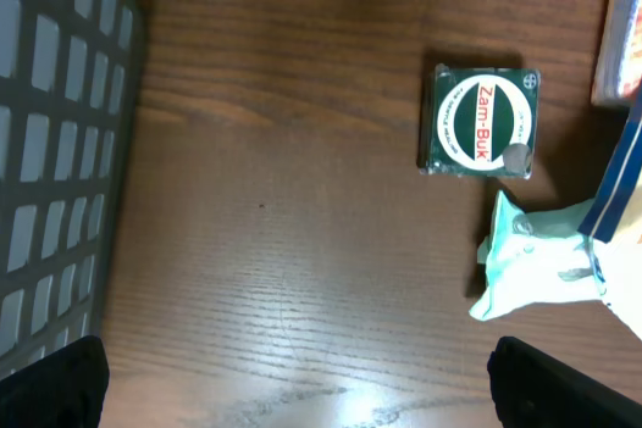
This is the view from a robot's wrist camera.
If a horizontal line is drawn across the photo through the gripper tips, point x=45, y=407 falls below it.
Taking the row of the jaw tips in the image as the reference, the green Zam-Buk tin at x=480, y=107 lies above it.
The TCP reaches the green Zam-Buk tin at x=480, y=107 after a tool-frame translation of 4.3 inches right, 1.2 inches up and 6.6 inches forward.
